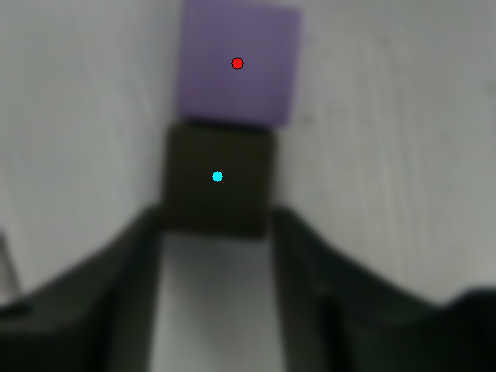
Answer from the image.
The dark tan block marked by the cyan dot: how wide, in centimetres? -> about 2.8 cm
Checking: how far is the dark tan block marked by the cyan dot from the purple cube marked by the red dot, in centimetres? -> about 2.9 cm
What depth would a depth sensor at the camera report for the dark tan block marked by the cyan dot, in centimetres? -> about 12.9 cm
